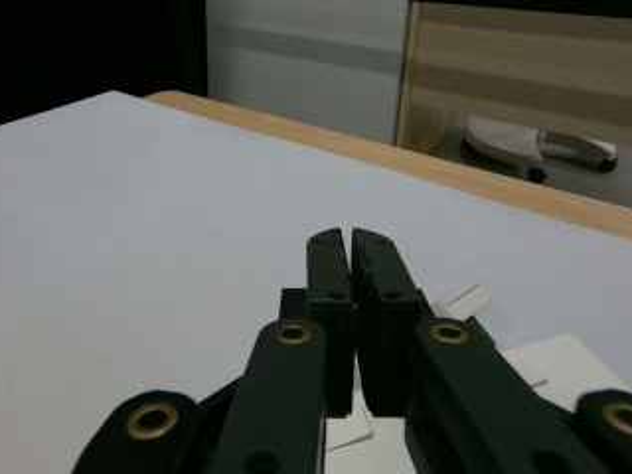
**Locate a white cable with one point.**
I can't find the white cable in this picture.

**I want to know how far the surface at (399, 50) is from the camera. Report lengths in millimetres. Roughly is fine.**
1285 mm

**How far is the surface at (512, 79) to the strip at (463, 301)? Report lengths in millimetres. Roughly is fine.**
1206 mm

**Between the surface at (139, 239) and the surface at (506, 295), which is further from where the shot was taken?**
The surface at (139, 239)

